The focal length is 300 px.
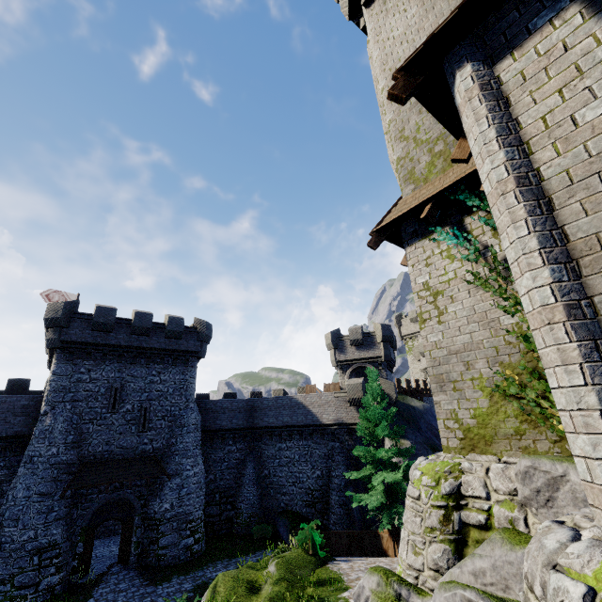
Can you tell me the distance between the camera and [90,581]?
18078mm

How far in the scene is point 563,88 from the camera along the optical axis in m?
3.24

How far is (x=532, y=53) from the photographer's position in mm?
3557

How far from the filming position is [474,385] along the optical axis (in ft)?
20.2

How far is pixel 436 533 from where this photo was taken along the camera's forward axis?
5367mm

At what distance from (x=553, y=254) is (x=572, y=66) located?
2.11 metres

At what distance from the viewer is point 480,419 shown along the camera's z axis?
597 centimetres

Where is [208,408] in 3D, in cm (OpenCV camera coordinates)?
(-842, 978, 2734)

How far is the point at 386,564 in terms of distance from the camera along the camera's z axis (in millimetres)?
14133

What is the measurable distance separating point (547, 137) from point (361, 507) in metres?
25.0

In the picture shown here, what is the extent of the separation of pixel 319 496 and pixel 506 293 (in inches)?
977

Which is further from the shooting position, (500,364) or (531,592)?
(500,364)

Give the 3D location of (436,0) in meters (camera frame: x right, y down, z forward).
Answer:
(3.98, -8.81, 8.82)

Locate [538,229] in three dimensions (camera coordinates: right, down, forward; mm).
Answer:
(2410, -721, 3055)

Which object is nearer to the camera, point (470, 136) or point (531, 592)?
point (531, 592)

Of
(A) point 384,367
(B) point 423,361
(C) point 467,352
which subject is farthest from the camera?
(B) point 423,361

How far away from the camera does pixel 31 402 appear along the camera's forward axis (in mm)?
21203

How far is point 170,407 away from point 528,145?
26.4m

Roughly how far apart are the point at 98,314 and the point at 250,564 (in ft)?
61.3

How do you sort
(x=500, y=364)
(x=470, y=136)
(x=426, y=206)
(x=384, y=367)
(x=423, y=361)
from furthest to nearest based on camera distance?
(x=423, y=361), (x=384, y=367), (x=426, y=206), (x=500, y=364), (x=470, y=136)

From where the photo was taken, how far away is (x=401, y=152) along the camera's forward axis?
886 centimetres

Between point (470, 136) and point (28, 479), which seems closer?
point (470, 136)

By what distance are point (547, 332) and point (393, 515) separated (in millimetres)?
17618
